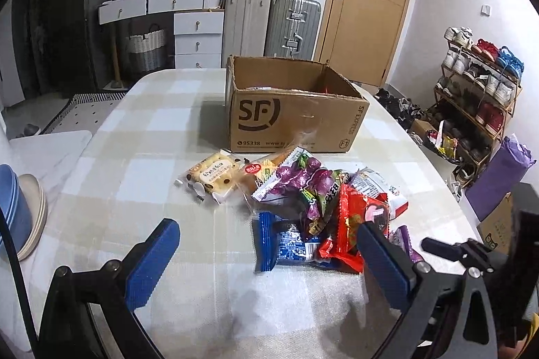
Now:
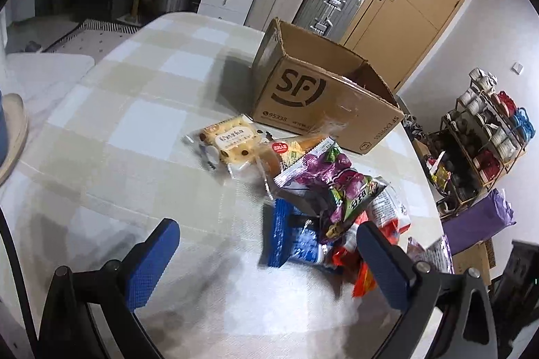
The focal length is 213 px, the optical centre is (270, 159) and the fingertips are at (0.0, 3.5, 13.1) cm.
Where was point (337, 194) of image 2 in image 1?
[309, 193]
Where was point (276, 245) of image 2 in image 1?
[266, 252]
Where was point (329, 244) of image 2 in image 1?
[315, 240]
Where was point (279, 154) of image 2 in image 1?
[253, 174]
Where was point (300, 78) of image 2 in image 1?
[255, 104]
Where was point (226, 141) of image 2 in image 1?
[209, 176]
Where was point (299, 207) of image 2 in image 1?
[282, 214]
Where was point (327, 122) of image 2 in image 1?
[297, 133]
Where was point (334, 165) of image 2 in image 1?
[306, 170]
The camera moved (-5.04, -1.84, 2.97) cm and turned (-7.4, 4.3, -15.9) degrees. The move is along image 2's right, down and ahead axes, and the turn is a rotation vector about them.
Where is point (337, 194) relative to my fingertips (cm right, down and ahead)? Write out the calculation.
Match in image 1: (309, 193)
Lens distortion: small
Corrected for the turn = (309, 193) rotated by (7.4, -4.3, 15.9) degrees = (286, 172)
Disparity in x = 286 - 337 = -51 px
Pixels from centre = 286 - 270 = 16 px
Depth = (focal length * move right - pixels from centre * move ahead) / disparity = (213 * (-5.04) - 16 * 2.97) / (-51) = (-1073.52 - 47.52) / (-51) = -1121.04 / (-51) = 22.0 cm
Right of the camera: about 7.4 cm
Down from the camera: about 3.7 cm
From the fingertips = (right, down, depth) - fingertips = (7.4, 3.7, 22.0) - (0.0, 3.5, 13.1) = (7.4, 0.2, 8.9) cm
Between the fingers? no
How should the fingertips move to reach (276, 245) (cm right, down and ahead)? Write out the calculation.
Match in image 1: (266, 252)
Lens distortion: small
Corrected for the turn = (266, 252) rotated by (7.4, -4.3, 15.9) degrees = (230, 215)
Disparity in x = 230 - 276 = -46 px
Pixels from centre = 230 - 270 = -40 px
Depth = (focal length * move right - pixels from centre * move ahead) / disparity = (213 * (-5.04) - (-40) * 2.97) / (-46) = (-1073.52 - (-118.8)) / (-46) = -954.72 / (-46) = 20.8 cm
Right of the camera: about 0.6 cm
Down from the camera: about 8.9 cm
From the fingertips = (right, down, depth) - fingertips = (0.6, 8.9, 20.8) - (0.0, 3.5, 13.1) = (0.6, 5.4, 7.7) cm
Between the fingers? no
